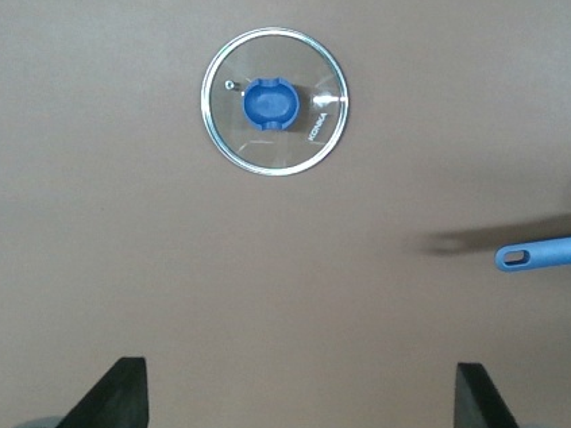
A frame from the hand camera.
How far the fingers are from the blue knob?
441 millimetres

